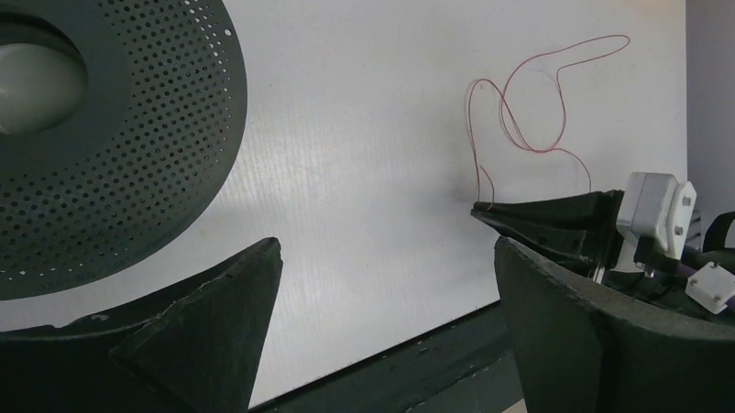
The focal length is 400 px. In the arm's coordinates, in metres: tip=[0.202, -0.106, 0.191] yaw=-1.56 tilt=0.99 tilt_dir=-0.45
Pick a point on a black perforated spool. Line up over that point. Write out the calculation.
Black perforated spool: at (112, 179)
Spot straight below the gripper: (259, 215)
Gap right in the picture: about -0.088 m
Gap up in the picture: about 0.025 m
Picture right, in the arm's axes = (cos(yaw), sin(yaw)) = (cos(-1.56), sin(-1.56)) = (0.011, -1.000)
Picture up, in the arm's axes = (-sin(yaw), cos(yaw)) = (1.000, 0.011)
Move = gap right * picture right + gap up * picture up = -0.088 * (0.011, -1.000) + 0.025 * (1.000, 0.011) = (0.024, 0.088) m
Target = tip + move = (0.202, -0.106) + (0.024, 0.088) = (0.226, -0.018) m
Length of the move = sqrt(0.024^2 + 0.088^2) = 0.091 m
Lined up before moving (within 0.02 m)? 0.091 >= 0.02, so no
